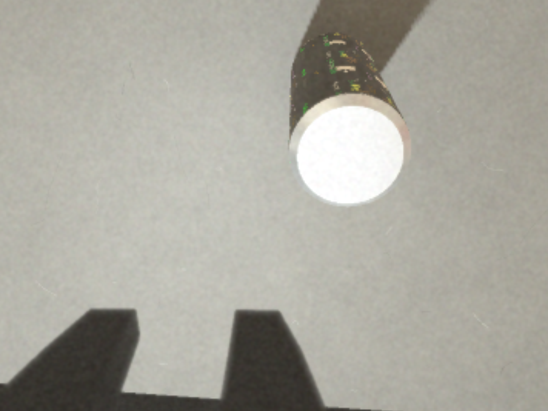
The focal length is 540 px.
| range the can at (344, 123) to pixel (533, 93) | 192 mm |
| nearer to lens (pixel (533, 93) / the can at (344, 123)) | The can at (344, 123) |
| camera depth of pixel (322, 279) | 425 mm |
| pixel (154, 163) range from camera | 382 mm |
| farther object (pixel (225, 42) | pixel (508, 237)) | Pixel (508, 237) |
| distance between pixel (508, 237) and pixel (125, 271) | 297 mm |
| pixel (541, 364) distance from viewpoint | 460 mm |
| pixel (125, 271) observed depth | 428 mm |
